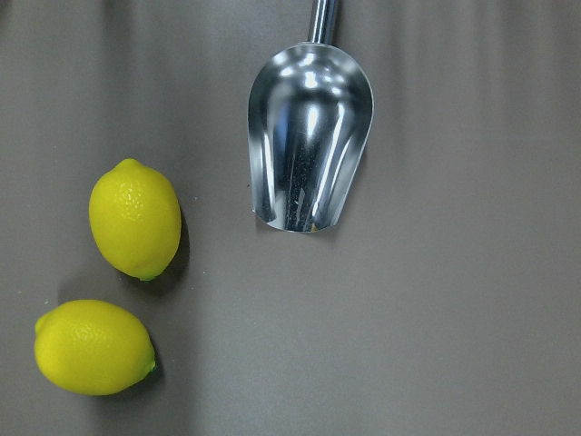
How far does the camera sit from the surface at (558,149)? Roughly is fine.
Approximately 37 cm.

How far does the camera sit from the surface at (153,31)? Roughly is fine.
Approximately 36 cm.

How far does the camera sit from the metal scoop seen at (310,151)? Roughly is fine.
Approximately 34 cm.

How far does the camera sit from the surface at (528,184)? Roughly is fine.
Approximately 37 cm.

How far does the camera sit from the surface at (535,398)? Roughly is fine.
Approximately 38 cm.

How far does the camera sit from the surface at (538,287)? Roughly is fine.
Approximately 38 cm.

